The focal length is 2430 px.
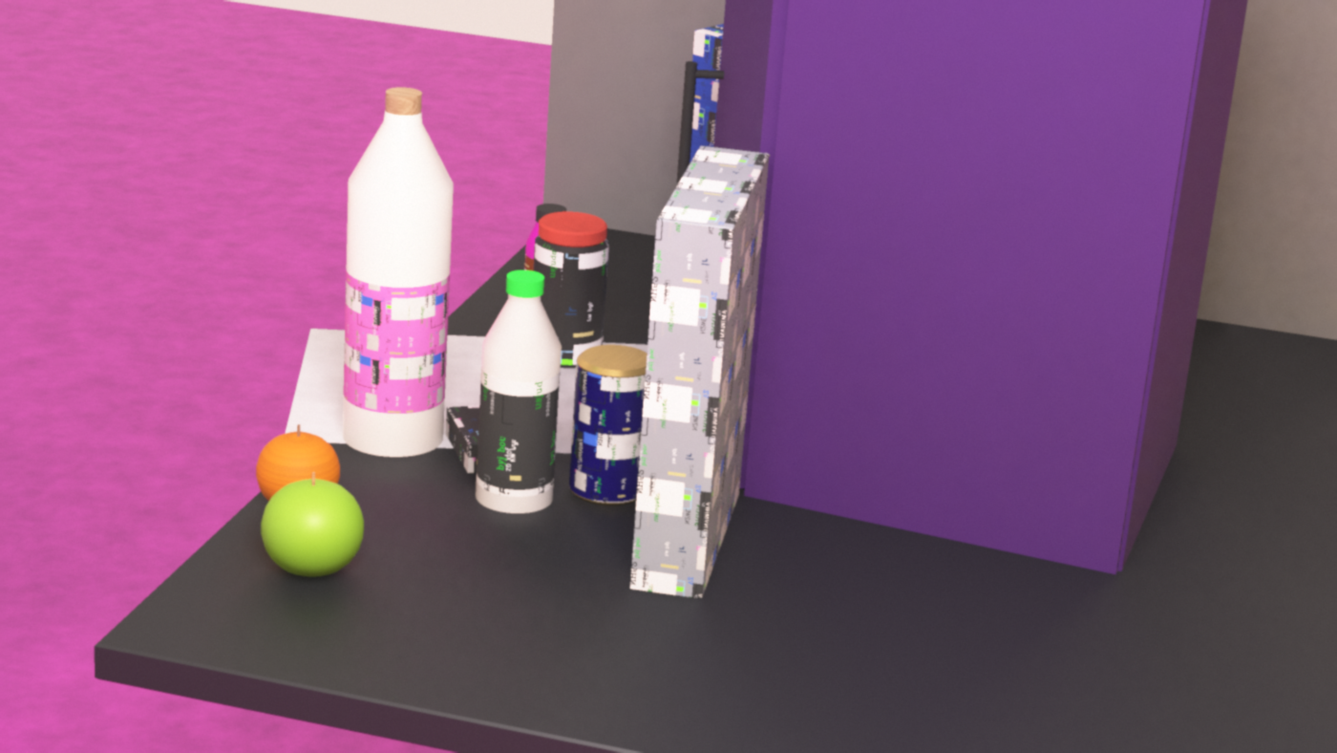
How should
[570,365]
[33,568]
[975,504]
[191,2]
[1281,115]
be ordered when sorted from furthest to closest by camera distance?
[191,2] → [33,568] → [1281,115] → [570,365] → [975,504]

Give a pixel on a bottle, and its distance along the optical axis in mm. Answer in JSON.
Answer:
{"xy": [519, 402], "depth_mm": 1963}

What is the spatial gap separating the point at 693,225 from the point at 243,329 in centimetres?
302.2

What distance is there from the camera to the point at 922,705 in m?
1.75

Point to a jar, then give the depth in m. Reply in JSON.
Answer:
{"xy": [573, 279], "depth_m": 2.268}

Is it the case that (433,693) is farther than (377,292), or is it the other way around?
(377,292)

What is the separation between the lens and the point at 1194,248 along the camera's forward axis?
2.04 m

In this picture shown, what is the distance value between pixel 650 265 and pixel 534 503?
648mm

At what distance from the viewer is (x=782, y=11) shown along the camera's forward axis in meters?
1.92

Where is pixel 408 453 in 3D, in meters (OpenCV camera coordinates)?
(-0.224, 0.066, 2.090)

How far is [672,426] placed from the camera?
183.0 cm

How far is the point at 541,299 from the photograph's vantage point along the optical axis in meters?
2.29

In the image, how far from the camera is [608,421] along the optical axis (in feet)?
6.54

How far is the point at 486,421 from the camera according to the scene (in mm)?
1982

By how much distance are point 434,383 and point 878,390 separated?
38.5 cm

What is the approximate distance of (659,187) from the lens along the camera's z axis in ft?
8.78

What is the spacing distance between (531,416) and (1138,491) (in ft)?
1.64

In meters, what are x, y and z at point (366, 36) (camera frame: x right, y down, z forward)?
(-0.853, -0.958, 6.845)

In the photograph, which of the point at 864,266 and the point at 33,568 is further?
the point at 33,568
